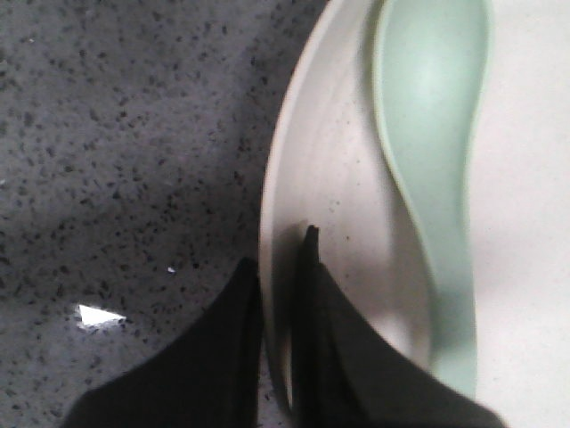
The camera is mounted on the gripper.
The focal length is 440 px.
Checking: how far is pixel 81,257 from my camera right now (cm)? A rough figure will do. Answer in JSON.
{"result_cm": 13}
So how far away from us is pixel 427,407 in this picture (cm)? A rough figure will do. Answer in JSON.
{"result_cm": 6}
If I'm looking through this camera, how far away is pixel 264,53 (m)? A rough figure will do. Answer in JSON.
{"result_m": 0.13}
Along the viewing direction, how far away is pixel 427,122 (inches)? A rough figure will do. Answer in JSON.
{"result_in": 6}
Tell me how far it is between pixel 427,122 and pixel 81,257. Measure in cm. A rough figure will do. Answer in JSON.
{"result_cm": 12}
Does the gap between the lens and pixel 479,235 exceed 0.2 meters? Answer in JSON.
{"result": false}
